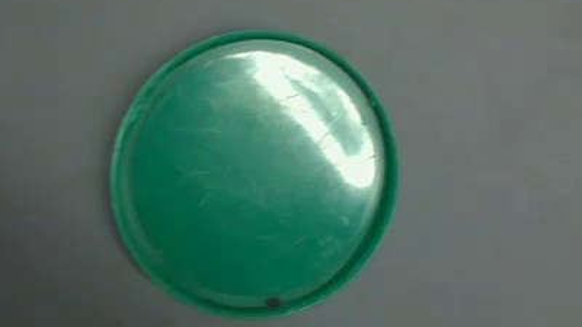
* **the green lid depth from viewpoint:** 27.6 cm
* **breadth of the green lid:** 8.9 cm
